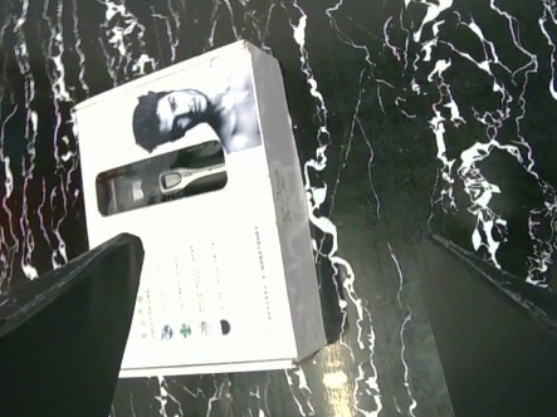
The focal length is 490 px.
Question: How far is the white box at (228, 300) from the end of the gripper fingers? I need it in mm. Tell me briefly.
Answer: 278 mm away.

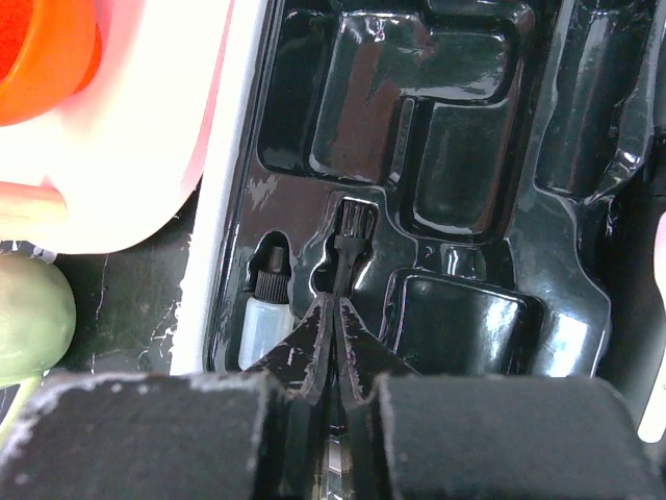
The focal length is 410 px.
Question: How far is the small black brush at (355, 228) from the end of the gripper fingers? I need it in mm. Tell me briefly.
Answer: 31 mm away.

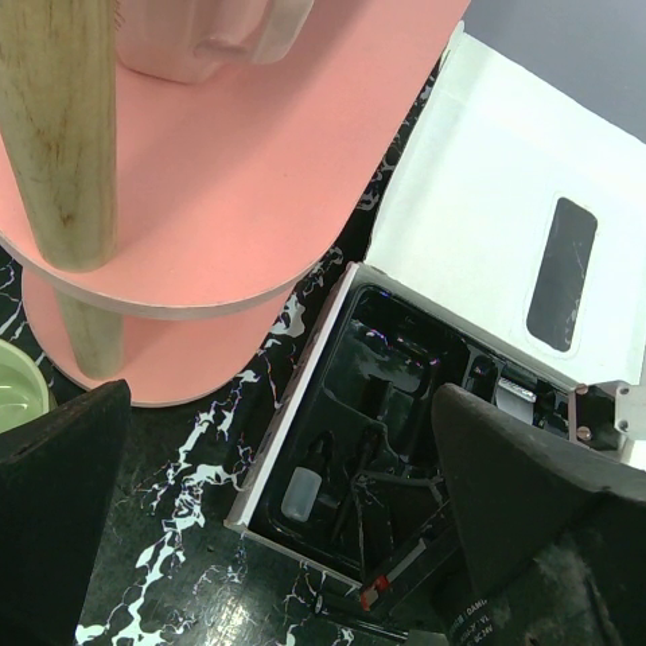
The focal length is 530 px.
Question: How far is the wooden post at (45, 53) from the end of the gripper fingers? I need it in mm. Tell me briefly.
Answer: 100 mm away.

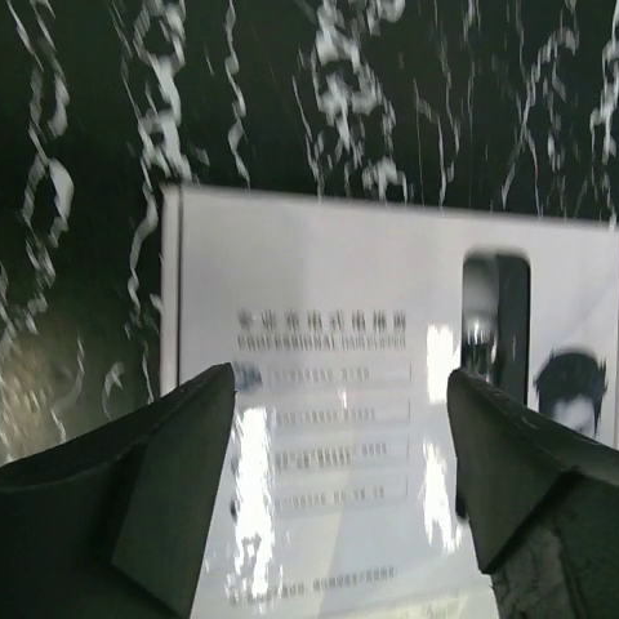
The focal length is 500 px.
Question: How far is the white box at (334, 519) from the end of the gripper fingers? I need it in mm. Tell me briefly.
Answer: 127 mm away.

